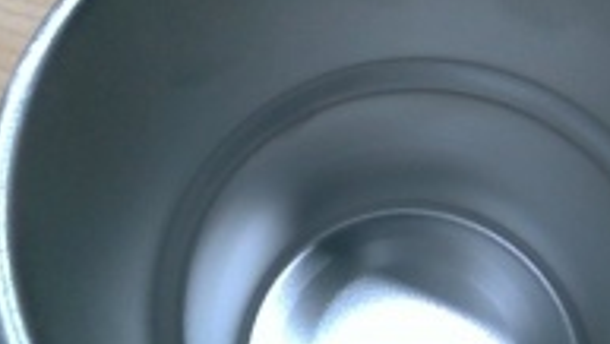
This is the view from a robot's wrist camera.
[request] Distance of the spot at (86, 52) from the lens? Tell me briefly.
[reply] The spot at (86, 52) is at a depth of 6.9 centimeters.
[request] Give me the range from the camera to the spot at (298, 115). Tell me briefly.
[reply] The depth of the spot at (298, 115) is 9.6 centimeters.
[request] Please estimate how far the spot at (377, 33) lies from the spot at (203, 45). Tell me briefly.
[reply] Straight-line distance, the spot at (377, 33) to the spot at (203, 45): 2.4 centimeters.
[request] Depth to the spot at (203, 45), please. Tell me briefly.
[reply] Seen from the camera, the spot at (203, 45) lies at a depth of 8.2 centimeters.
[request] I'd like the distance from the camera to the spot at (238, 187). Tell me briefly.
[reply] Relative to the camera, the spot at (238, 187) sits at a depth of 9.8 centimeters.
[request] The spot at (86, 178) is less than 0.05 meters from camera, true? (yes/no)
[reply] no
